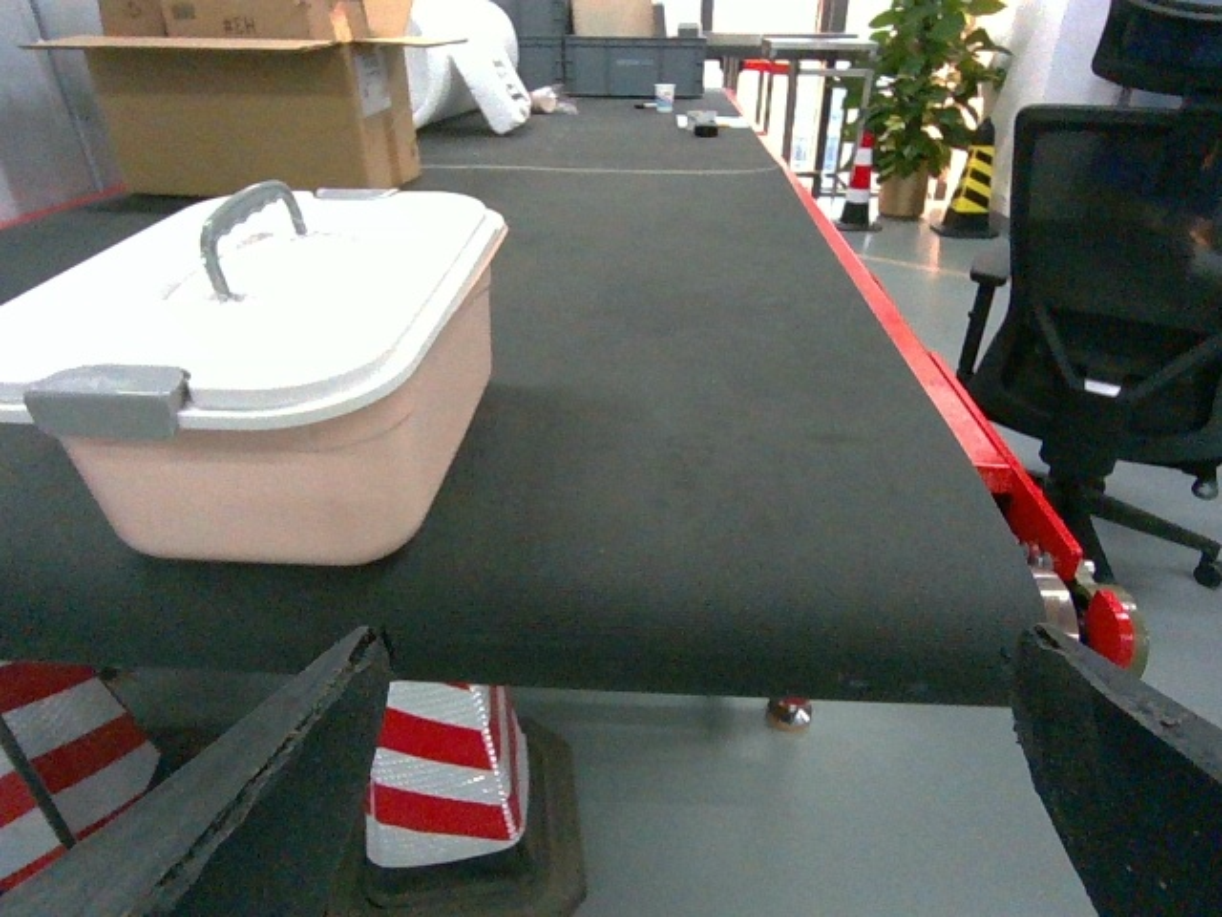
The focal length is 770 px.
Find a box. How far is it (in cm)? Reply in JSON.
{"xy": [289, 480], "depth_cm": 41.6}
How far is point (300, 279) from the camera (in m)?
0.45
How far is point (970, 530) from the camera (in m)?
0.51
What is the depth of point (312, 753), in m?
0.08
